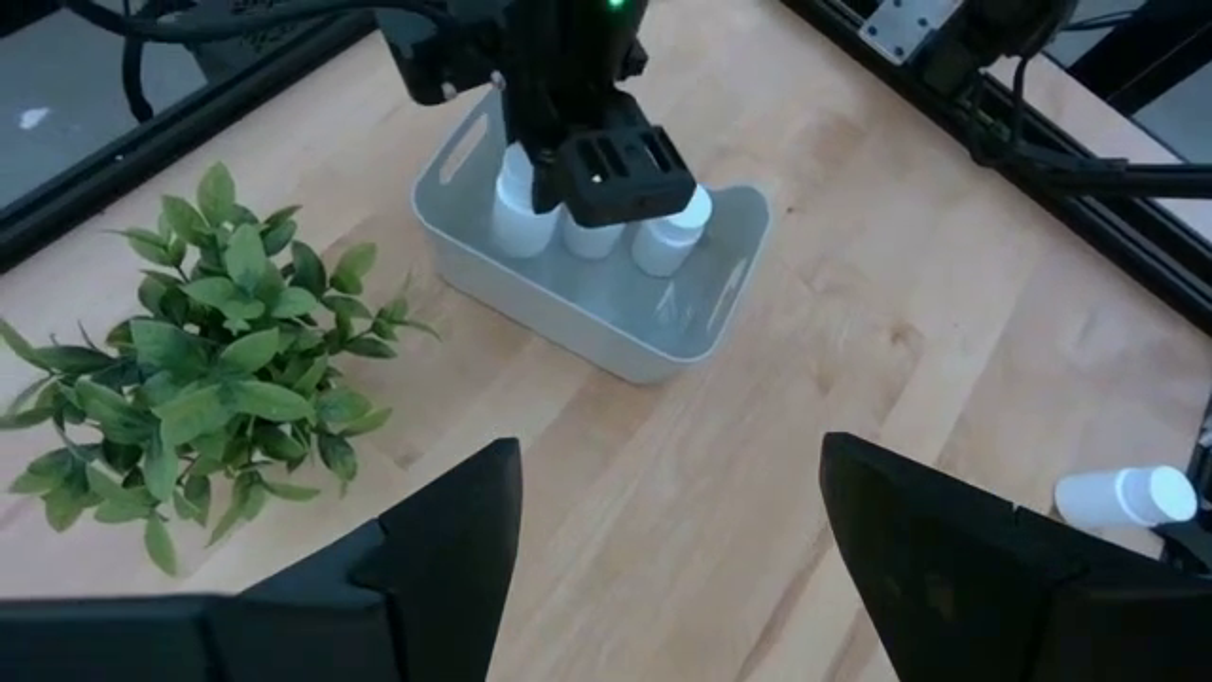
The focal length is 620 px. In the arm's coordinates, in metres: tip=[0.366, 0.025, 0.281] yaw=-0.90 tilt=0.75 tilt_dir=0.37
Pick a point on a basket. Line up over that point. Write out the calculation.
Basket: pixel (605, 285)
Going straight down, the gripper lands at: (505, 540)
Offset right in the image ≈ 0.061 m
Offset up in the image ≈ 0.173 m
Image right, in the arm's axes = (cos(yaw), sin(yaw)) = (cos(-0.90), sin(-0.90)) = (0.622, -0.783)
Image up, in the arm's axes = (-sin(yaw), cos(yaw)) = (0.783, 0.622)
Move = offset right × image right + offset up × image up = 0.061 × (0.622, -0.783) + 0.173 × (0.783, 0.622) = (0.173, 0.060) m
Goal = tip + move = (0.366, 0.025) + (0.173, 0.060) = (0.539, 0.085) m
Distance to move = √(0.173² + 0.060²) = 0.183 m
Already lined up (within 0.02 m)? 0.183 ≥ 0.02, so no
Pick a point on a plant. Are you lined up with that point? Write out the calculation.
Plant: pixel (209, 360)
Going straight down, the gripper lands at: (505, 540)
Offset right in the image ≈ -0.131 m
Offset up in the image ≈ 0.058 m
Image right, in the arm's axes = (cos(yaw), sin(yaw)) = (cos(-0.90), sin(-0.90)) = (0.622, -0.783)
Image up, in the arm's axes = (-sin(yaw), cos(yaw)) = (0.783, 0.622)
Move = offset right × image right + offset up × image up = -0.131 × (0.622, -0.783) + 0.058 × (0.783, 0.622) = (-0.036, 0.139) m
Goal = tip + move = (0.366, 0.025) + (-0.036, 0.139) = (0.330, 0.164) m
Distance to move = √((-0.036)² + 0.139²) = 0.144 m
Lined up (within 0.02 m)? 0.144 ≥ 0.02, so no
